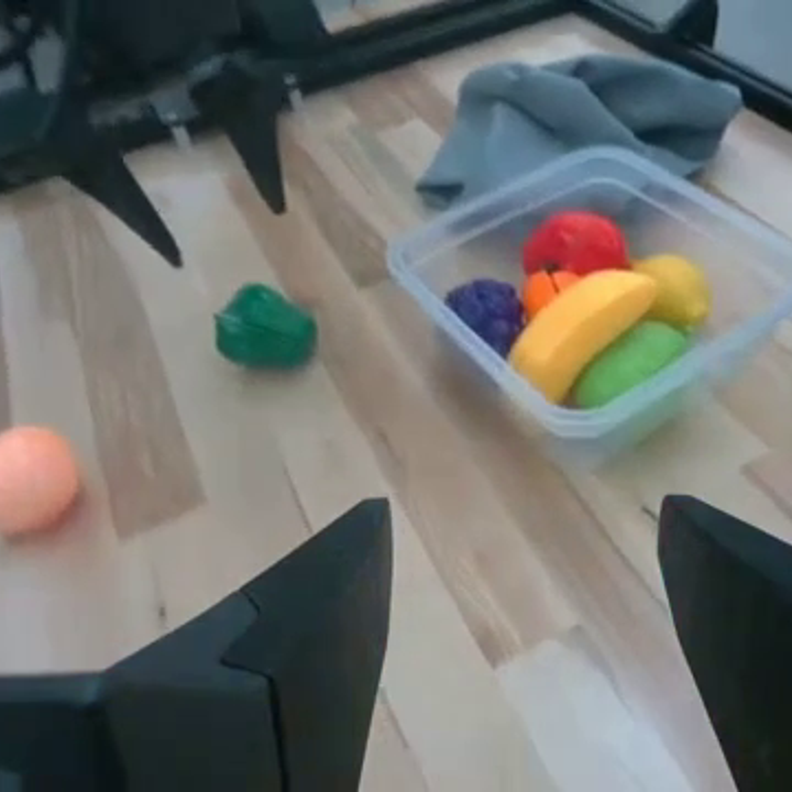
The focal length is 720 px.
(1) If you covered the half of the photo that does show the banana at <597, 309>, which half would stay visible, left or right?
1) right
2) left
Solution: 2
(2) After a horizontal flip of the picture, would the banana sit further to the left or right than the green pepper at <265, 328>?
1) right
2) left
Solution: 2
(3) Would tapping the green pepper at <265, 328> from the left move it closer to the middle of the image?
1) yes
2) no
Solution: 1
